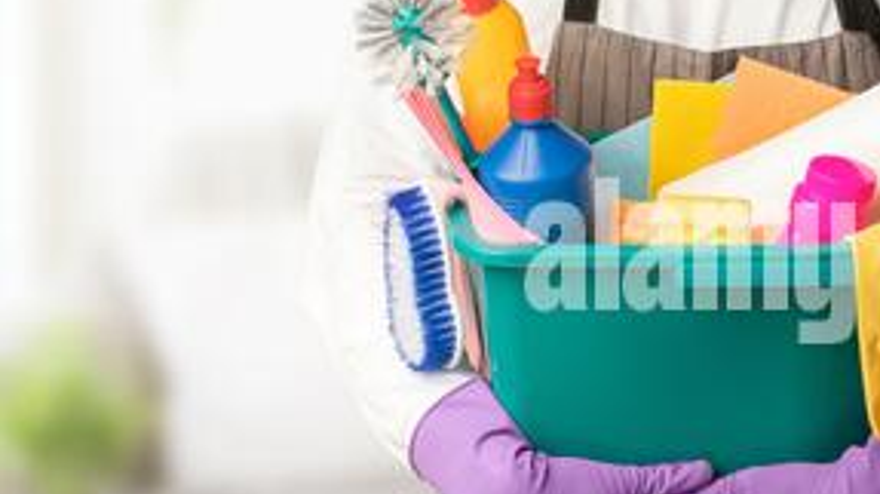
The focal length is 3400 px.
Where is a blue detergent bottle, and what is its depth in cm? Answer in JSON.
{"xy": [541, 164], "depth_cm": 218.4}
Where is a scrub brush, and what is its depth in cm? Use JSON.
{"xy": [418, 47], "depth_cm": 222.3}
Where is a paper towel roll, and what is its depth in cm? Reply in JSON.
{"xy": [872, 133], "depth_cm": 221.8}
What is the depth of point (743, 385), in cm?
224.2
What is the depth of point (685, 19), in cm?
247.7
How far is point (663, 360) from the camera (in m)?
2.225
